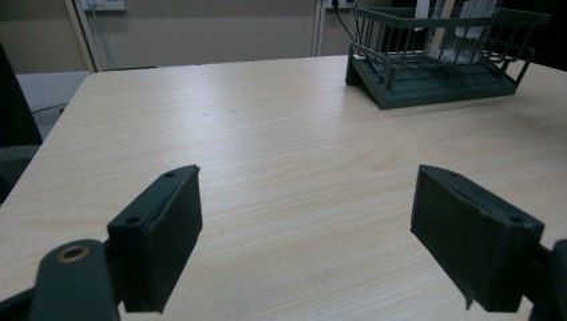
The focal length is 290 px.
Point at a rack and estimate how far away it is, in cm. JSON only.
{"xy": [409, 76], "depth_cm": 39.5}
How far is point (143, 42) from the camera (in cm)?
156.4
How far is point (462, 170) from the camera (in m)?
0.263
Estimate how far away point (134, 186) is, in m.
0.227
